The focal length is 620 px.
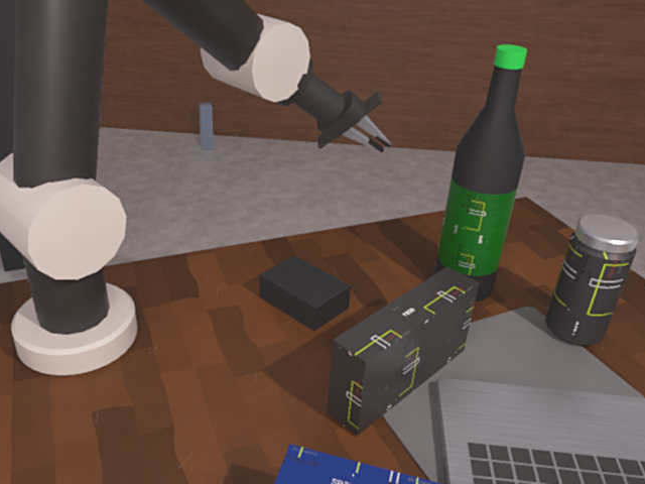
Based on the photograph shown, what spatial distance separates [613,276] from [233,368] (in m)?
0.410

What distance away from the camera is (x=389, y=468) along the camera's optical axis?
0.563 m

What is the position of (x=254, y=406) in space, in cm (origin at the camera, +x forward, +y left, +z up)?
(61.5, 6.7, -16.3)

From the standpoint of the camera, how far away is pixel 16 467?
21.16 inches

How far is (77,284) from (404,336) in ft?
1.063

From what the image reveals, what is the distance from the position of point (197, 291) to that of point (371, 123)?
35.8 centimetres

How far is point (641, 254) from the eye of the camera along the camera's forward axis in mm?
2517

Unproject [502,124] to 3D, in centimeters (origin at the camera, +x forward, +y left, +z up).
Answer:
(68.1, -19.3, 12.6)

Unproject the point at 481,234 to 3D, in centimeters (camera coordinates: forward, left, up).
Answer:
(73.2, -18.4, 0.9)

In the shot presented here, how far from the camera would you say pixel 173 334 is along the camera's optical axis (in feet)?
2.296

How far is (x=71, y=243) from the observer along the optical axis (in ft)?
1.870

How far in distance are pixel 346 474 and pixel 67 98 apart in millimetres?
385

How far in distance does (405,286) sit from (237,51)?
0.356 meters

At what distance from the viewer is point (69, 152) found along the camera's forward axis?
1.803ft

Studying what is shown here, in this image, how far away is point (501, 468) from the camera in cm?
55.2

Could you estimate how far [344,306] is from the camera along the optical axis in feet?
2.451

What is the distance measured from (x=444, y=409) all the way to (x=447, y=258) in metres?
0.217

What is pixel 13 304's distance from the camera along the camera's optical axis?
2.392 feet
